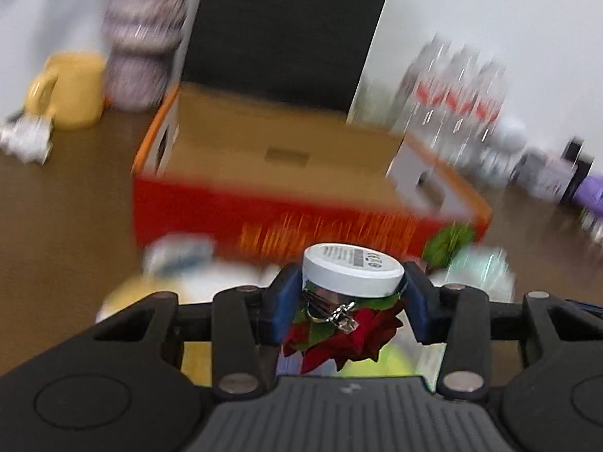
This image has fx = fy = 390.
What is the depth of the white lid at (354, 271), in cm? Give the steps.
Real size: about 3.2 cm
Edge pixels: (302, 261), (400, 281)
Size in pixels = sqrt((400 - 302)^2 + (281 - 261)^2) = 100 px
Depth = focal length * real size / size in pixels = 390 * 3.2 / 100 = 12.5 cm
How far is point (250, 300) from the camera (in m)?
0.100
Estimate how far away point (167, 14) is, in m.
0.466
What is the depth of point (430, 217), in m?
0.339
